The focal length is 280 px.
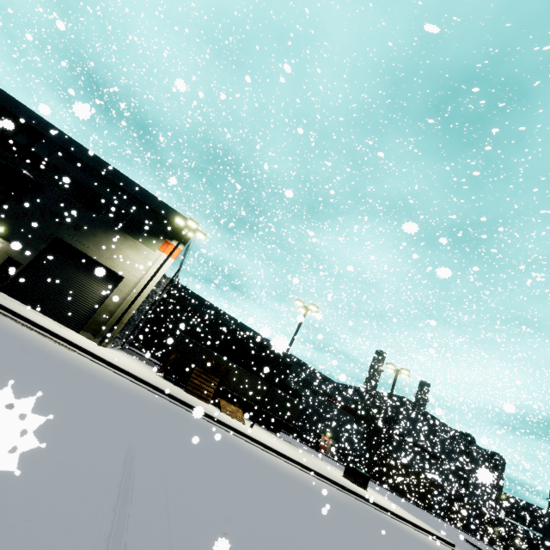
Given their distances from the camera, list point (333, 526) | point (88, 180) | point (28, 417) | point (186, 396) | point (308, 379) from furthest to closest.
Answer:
point (308, 379) → point (88, 180) → point (186, 396) → point (333, 526) → point (28, 417)

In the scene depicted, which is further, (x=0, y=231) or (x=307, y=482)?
(x=0, y=231)

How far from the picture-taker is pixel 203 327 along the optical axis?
42219 millimetres

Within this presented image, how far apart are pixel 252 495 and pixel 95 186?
22033 mm

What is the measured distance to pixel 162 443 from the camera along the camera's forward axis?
661 centimetres

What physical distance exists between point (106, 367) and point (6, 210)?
548 inches

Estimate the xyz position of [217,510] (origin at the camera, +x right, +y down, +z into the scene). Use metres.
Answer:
(-0.99, 4.09, 4.79)

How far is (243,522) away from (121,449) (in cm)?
257

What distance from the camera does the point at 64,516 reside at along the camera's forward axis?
278 cm

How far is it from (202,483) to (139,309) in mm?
20151

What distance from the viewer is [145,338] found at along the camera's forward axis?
3881 cm

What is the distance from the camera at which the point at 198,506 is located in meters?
4.52

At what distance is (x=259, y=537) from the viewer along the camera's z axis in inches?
183

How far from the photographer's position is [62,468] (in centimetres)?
352

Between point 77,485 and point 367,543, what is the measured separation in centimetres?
865

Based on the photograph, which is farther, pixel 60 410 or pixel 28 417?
pixel 60 410

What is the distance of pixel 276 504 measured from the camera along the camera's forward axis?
22.4 ft

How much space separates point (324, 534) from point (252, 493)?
1.99m

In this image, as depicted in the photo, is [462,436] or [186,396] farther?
[462,436]

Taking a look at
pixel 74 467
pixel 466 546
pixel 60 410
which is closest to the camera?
pixel 74 467

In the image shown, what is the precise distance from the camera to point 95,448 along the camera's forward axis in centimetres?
454

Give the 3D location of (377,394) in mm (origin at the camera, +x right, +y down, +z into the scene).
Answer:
(22535, 26306, 60344)

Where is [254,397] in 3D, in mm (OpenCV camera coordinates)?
(-2046, 12406, 27859)
